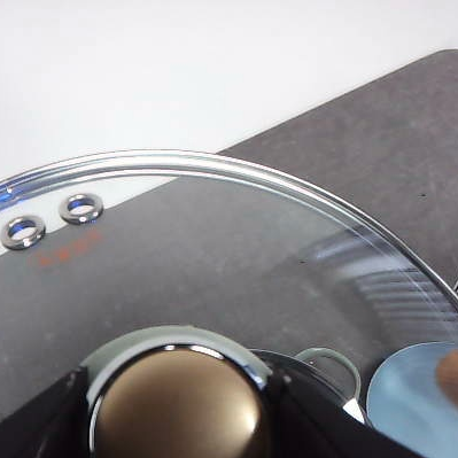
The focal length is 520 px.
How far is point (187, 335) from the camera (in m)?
0.118
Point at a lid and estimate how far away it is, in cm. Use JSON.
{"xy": [84, 251], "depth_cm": 82.5}
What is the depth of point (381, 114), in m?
0.956
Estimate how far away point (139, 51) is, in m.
0.716
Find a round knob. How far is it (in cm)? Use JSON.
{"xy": [184, 444], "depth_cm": 10.8}
